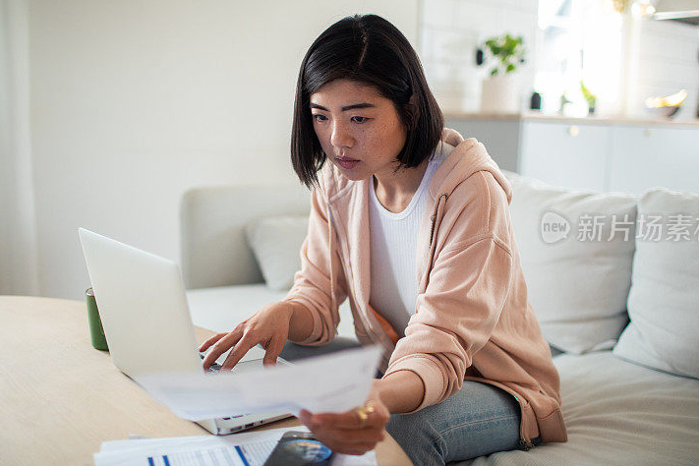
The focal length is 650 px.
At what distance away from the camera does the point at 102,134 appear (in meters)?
2.54

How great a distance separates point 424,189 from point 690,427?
681 mm

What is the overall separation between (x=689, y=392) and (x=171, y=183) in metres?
2.10

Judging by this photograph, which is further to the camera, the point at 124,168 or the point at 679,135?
the point at 679,135

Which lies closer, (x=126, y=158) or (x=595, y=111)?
(x=126, y=158)

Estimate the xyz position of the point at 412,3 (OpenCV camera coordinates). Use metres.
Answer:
(0.33, -1.21, 3.43)

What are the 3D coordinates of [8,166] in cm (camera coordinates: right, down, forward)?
(-118, -23, 229)

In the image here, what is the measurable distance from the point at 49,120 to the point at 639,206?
6.57ft

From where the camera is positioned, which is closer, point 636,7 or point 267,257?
point 267,257

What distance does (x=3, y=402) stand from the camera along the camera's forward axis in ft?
2.83

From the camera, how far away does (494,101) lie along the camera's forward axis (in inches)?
138

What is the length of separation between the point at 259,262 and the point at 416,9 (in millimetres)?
1822

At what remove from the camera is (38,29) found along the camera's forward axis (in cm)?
233

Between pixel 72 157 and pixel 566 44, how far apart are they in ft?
10.3

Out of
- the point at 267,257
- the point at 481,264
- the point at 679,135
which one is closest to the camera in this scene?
the point at 481,264

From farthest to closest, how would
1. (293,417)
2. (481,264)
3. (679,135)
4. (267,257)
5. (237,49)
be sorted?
(679,135), (237,49), (267,257), (481,264), (293,417)

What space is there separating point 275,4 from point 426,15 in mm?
926

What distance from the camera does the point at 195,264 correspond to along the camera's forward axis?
7.64ft

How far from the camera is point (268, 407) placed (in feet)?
1.98

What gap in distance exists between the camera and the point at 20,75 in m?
2.27

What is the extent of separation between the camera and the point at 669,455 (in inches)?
43.4

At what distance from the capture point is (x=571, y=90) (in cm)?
424

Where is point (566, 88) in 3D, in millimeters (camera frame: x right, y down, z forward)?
(1420, -941, 4236)
